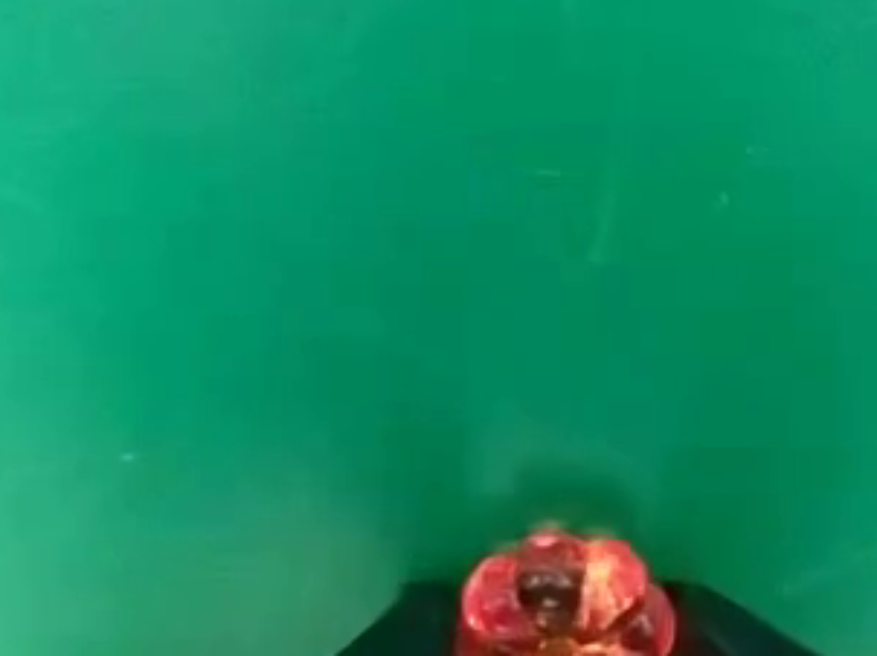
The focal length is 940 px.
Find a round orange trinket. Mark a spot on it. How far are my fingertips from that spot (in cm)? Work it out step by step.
Where the fingertips would meet: pixel (564, 631), depth ≈ 11.0 cm
Round orange trinket: pixel (561, 628), depth ≈ 9.7 cm
Forward = object depth - fingertip depth = 9.7 - 11.0 = -1.3 cm
Right of the fingertips ≈ -0.1 cm
Down from the fingertips ≈ -0.2 cm
Distance = sqrt(forward^2 + right^2 + down^2) = sqrt((-1.3)^2 + (-0.1)^2 + (-0.2)^2) = 1.3 cm
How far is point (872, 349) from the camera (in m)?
0.09
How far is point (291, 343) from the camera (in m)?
0.09
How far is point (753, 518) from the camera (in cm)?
9.9
